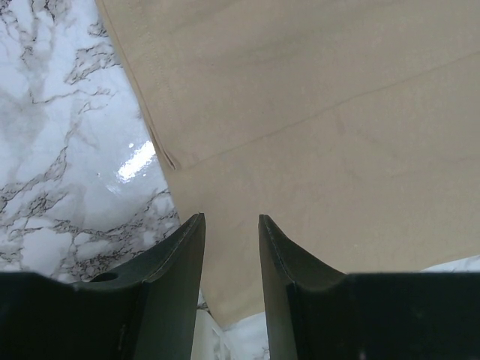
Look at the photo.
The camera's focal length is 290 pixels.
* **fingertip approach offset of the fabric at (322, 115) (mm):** 121
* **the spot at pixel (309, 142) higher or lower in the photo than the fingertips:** higher
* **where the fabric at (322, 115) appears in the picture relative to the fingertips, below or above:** above
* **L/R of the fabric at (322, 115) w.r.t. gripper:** right
